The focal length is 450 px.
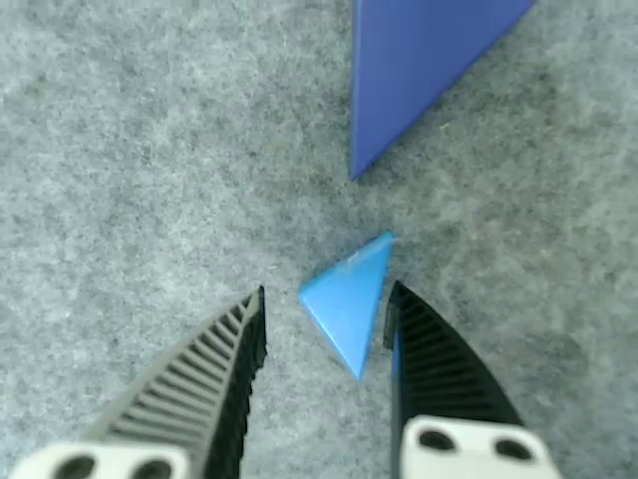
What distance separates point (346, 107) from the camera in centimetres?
13.4

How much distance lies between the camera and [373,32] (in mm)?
120

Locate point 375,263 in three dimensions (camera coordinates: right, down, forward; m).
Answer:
(0.017, 0.007, 0.135)

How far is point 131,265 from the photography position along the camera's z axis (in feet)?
0.47

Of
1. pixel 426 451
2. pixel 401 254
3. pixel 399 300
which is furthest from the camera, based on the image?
pixel 401 254

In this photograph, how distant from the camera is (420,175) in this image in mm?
138

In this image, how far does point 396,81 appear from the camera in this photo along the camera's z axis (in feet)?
0.40

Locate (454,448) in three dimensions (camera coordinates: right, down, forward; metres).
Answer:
(0.022, 0.034, 0.074)

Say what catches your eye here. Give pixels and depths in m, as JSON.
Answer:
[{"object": "light-blue triangle", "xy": [347, 299], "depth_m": 0.138}, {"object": "dark-blue triangle", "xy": [419, 61], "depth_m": 0.122}]

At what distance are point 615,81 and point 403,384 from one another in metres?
0.11

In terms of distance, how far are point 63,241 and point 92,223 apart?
11 mm

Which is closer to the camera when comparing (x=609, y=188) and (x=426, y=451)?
(x=426, y=451)

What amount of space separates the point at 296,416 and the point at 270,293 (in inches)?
1.78

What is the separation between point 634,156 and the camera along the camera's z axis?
0.448ft

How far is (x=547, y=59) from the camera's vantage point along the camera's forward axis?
13.1cm

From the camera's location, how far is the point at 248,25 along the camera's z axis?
130 mm

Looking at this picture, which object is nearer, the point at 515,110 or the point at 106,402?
the point at 515,110

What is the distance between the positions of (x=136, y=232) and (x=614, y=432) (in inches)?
6.93
